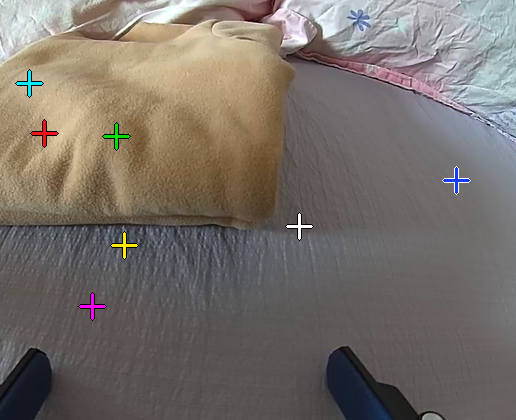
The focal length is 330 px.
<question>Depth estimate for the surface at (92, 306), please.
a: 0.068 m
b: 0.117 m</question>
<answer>b</answer>
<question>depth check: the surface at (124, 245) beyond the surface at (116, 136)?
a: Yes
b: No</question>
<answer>a</answer>
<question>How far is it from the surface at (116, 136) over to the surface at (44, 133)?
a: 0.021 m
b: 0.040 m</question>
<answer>b</answer>
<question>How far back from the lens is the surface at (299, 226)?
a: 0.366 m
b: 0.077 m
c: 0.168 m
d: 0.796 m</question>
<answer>c</answer>
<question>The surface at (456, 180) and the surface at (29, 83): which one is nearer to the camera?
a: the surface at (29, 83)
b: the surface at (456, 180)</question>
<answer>a</answer>
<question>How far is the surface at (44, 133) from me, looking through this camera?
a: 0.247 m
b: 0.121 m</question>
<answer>b</answer>
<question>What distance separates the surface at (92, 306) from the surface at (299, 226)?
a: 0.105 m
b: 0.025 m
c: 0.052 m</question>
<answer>a</answer>
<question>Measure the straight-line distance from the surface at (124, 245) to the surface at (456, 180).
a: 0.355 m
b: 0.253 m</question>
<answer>b</answer>
